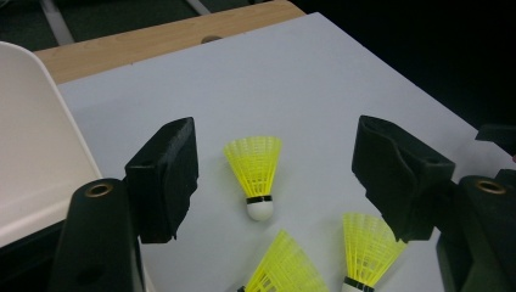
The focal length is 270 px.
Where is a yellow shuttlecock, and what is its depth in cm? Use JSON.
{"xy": [251, 152], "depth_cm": 27.3}
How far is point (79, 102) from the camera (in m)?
0.317
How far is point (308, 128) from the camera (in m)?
0.369
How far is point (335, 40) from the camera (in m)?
0.521
